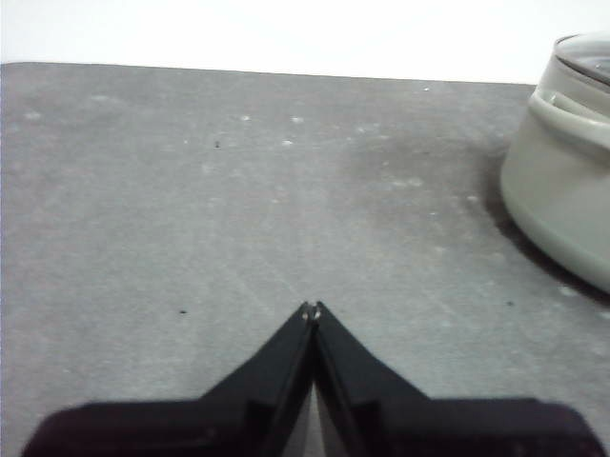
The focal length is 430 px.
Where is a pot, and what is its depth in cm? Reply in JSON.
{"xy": [562, 200], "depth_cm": 29.7}
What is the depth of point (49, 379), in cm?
22.7
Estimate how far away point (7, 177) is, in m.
0.381
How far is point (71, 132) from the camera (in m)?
0.463
